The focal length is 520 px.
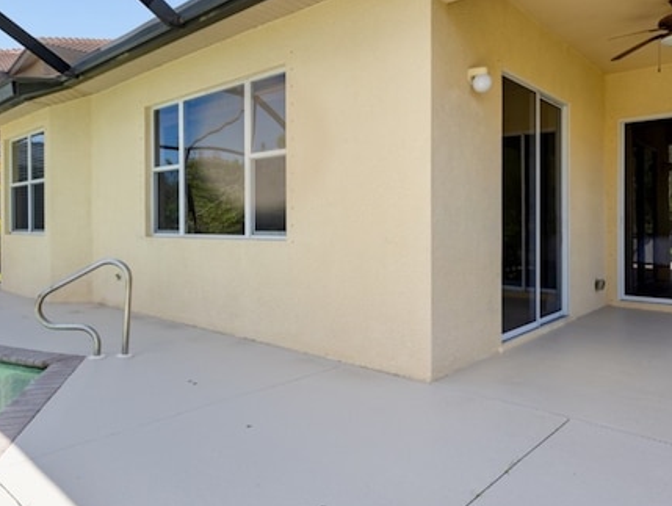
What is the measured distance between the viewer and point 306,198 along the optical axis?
4.72m

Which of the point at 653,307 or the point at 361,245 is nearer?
the point at 361,245

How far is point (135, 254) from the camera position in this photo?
7.00 m

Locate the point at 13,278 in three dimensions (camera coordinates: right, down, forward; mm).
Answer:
(-5744, 435, 9273)

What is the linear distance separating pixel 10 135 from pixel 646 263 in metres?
10.7

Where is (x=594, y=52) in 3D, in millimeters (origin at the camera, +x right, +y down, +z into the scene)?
(3192, -2480, 6288)

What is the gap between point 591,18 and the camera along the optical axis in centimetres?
523

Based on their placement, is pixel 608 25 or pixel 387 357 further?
pixel 608 25

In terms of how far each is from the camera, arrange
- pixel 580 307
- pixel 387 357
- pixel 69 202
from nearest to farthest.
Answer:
1. pixel 387 357
2. pixel 580 307
3. pixel 69 202

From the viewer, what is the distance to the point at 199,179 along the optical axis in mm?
6129

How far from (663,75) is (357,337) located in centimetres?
569

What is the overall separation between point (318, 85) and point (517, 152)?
2.25 meters

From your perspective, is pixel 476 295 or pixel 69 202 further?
pixel 69 202

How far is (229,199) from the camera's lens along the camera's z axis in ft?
18.7

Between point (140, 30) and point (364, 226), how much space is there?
339cm

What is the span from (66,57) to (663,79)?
9.29 metres

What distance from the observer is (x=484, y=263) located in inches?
181

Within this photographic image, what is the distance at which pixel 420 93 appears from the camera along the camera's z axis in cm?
386

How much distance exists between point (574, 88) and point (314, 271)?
409 cm

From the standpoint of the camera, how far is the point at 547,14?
5.14 m

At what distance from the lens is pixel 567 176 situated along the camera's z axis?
20.1 ft

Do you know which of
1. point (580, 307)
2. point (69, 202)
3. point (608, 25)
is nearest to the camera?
point (608, 25)

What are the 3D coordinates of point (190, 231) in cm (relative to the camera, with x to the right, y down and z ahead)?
(-176, -27, 625)
